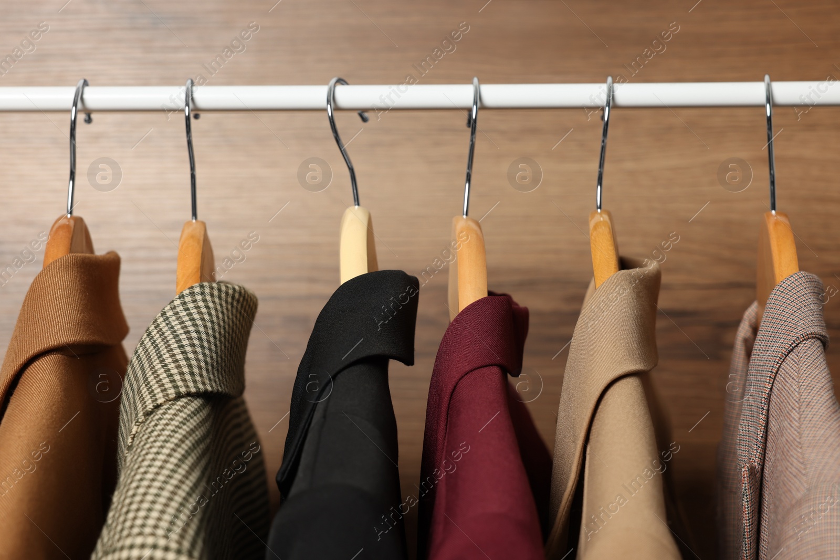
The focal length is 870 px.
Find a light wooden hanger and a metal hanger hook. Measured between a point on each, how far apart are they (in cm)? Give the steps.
Light wooden hanger: at (774, 229), depth ≈ 49.9 cm
Metal hanger hook: at (472, 144), depth ≈ 51.6 cm
Offset across the image ≈ 17.9 cm
Depth offset = 51.6 − 49.9 = 1.7 cm
Distance = √(offset across the image² + depth offset²) = √(17.9² + 1.7²) = 18.0 cm
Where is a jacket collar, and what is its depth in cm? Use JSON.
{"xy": [349, 342], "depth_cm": 43.9}
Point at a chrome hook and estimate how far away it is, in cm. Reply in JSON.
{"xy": [189, 145], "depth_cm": 52.0}
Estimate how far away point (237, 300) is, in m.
0.471
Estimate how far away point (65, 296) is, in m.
0.466
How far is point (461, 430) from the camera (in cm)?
42.8
